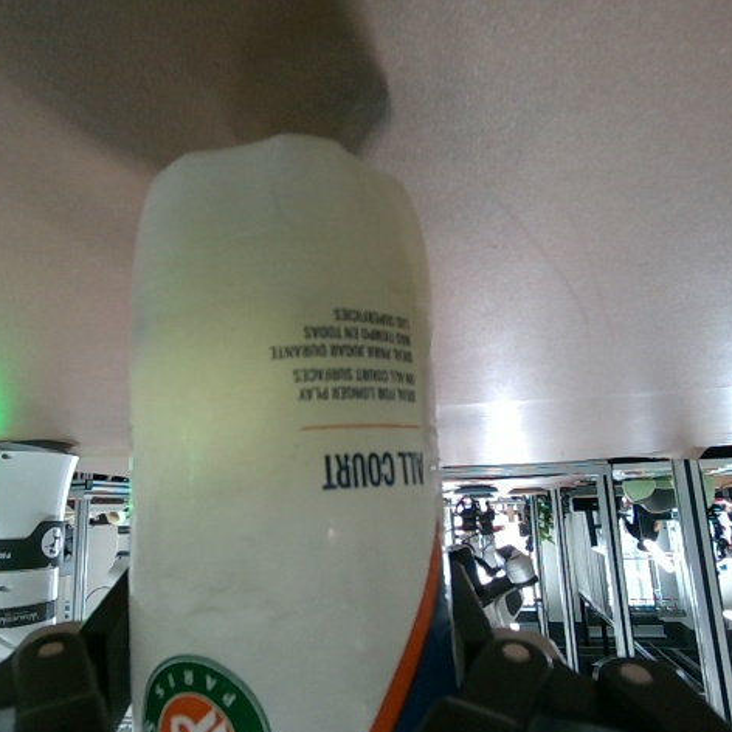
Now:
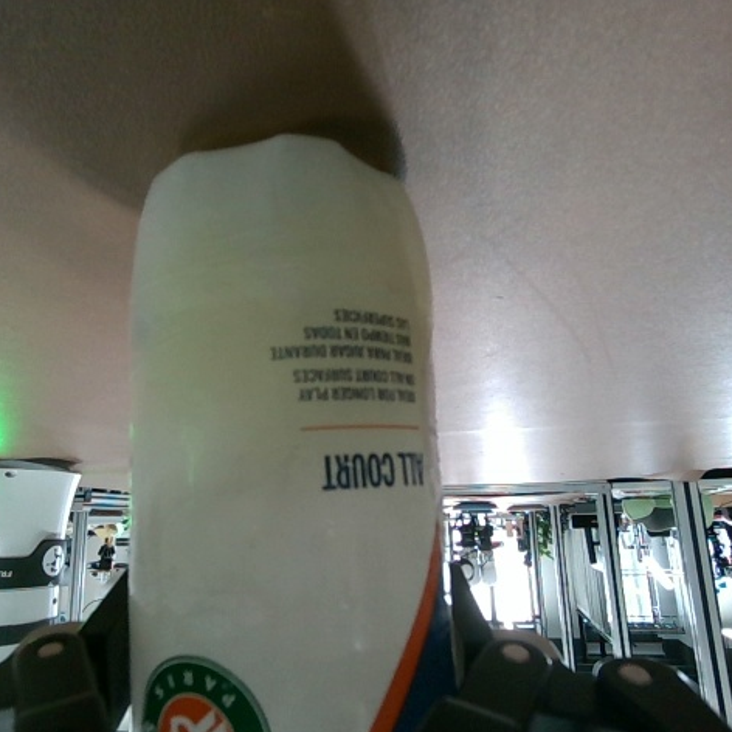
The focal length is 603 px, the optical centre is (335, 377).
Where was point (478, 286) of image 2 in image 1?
[471, 233]
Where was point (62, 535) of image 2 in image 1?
[61, 517]
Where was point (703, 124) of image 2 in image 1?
[701, 32]
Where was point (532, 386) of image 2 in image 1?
[530, 352]
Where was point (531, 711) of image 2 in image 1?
on the gripper
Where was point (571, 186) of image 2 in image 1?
[564, 111]
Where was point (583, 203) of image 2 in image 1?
[577, 132]
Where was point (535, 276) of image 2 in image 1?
[529, 221]
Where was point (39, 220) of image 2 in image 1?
[14, 158]
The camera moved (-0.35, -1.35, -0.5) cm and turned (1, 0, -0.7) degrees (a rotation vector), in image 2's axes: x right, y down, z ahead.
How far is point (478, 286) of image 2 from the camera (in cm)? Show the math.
In image 1: (471, 233)
Lens distortion: small
With the camera's turn undone = (471, 233) rotated by (-1, 0, 0.7) degrees = (472, 246)
Disparity in y = 246 - 286 = -40 px
Pixels from centre = 246 - 377 = -131 px
Depth = (focal length * move down - pixels from centre * move ahead) / disparity = (603 * (-1.35) - (-131) * (-0.5)) / (-40) = (-814.05 - 65.5) / (-40) = -879.55 / (-40) = 22.0 cm
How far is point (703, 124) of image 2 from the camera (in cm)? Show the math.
In image 1: (701, 32)
Lens distortion: small
With the camera's turn undone = (701, 32) rotated by (-1, 0, 0.7) degrees = (702, 50)
Disparity in y = 50 - 124 = -74 px
Pixels from centre = 50 - 377 = -327 px
Depth = (focal length * move down - pixels from centre * move ahead) / disparity = (603 * (-1.35) - (-327) * (-0.5)) / (-74) = (-814.05 - 163.5) / (-74) = -977.55 / (-74) = 13.2 cm
